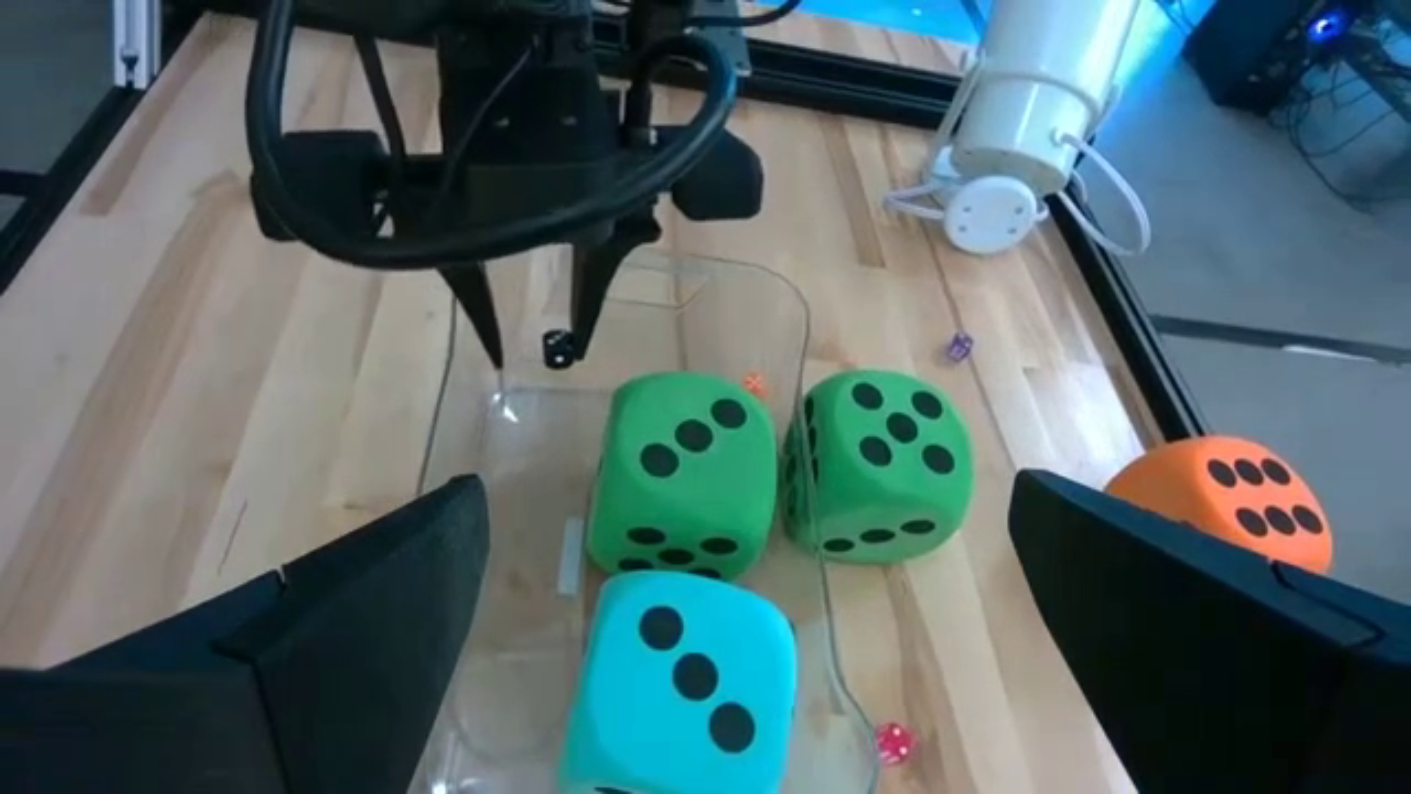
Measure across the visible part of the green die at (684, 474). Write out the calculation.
Physical size ≈ 7.7 cm
Opposite edges: (600, 467), (775, 482)
Apparent size = sqrt((775 - 600)^2 + (482 - 467)^2) = 176 px
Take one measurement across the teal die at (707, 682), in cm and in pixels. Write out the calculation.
Physical size ≈ 8.0 cm
Opposite edges: (580, 682), (796, 682)
Apparent size = 796 - 580 = 216 px
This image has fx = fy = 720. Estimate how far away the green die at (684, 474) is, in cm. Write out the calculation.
Distance = focal length * physical size / apparent size = 720 * 7.7 / 176 = 31.5 cm
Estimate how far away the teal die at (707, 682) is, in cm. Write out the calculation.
Distance = focal length * physical size / apparent size = 720 * 8.0 / 216 = 26.7 cm
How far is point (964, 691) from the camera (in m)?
0.368
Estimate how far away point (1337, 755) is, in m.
0.060
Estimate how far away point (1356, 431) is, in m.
1.994
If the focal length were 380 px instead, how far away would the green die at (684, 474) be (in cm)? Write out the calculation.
Distance = focal length * physical size / apparent size = 380 * 7.7 / 176 = 16.6 cm
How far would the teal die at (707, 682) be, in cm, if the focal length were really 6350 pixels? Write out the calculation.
Distance = focal length * physical size / apparent size = 6350 * 8.0 / 216 = 235.2 cm
